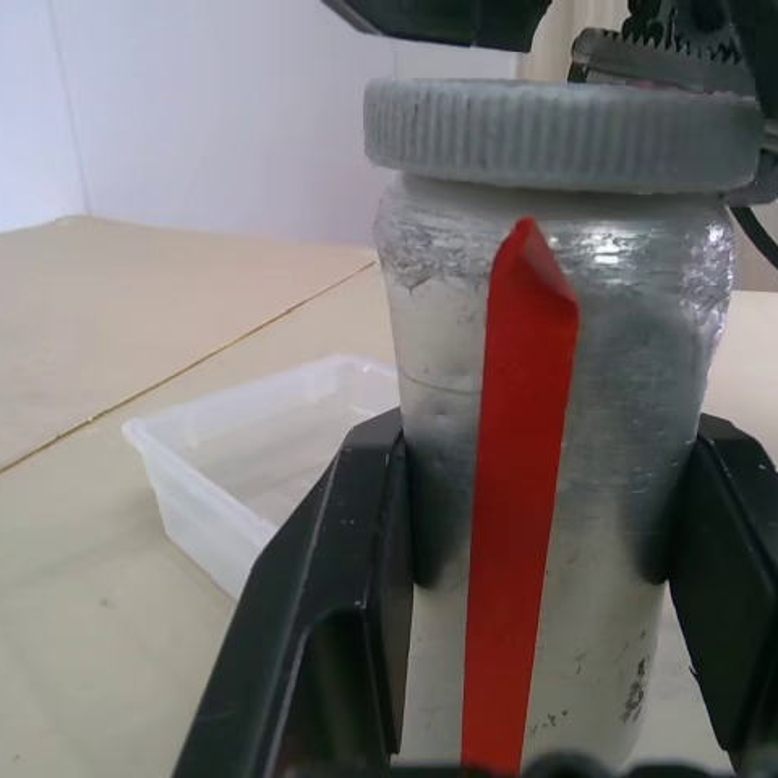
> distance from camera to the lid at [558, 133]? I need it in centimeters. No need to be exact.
The lid at [558, 133] sits about 6 cm away.
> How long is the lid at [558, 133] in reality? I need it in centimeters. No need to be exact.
Somewhere around 4 cm.
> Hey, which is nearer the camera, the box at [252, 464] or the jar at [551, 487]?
Looks like the jar.
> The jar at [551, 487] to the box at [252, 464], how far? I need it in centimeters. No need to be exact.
Roughly 22 cm.
